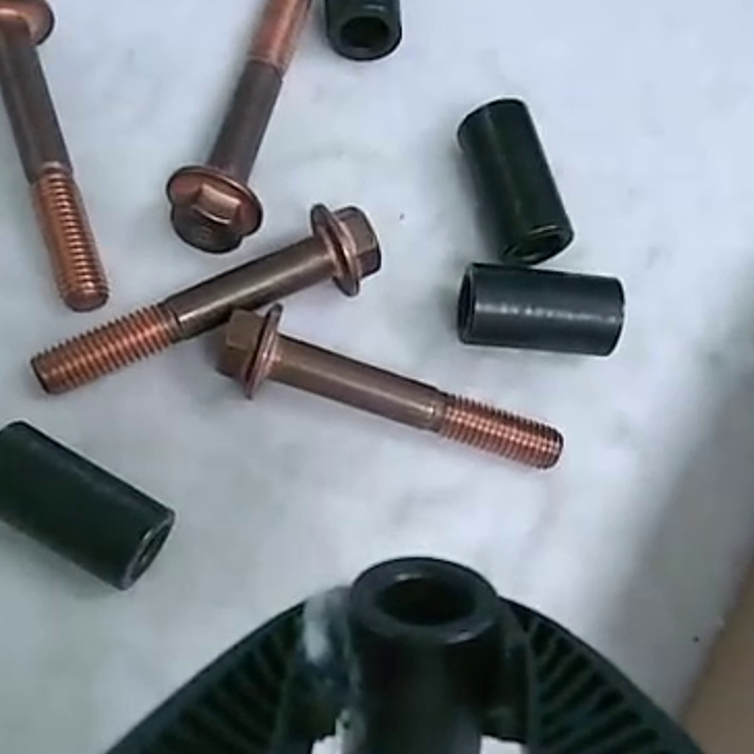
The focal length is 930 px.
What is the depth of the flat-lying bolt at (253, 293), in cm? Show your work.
True span: about 6.9 cm
Edge pixels: (88, 382), (371, 230)
Span in the image = sqrt((371 - 88)^2 + (382 - 230)^2) = 321 px
Depth = focal length * true span / span in the image = 930 * 6.9 / 321 = 20.0 cm
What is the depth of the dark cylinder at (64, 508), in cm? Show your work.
True span: about 1.7 cm
Edge pixels: (44, 543), (91, 465)
Span in the image = sqrt((91 - 44)^2 + (543 - 465)^2) = 91 px
Depth = focal length * true span / span in the image = 930 * 1.7 / 91 = 17.4 cm
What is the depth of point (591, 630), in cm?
20.4
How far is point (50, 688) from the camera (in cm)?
18.0
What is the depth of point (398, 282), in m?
0.22
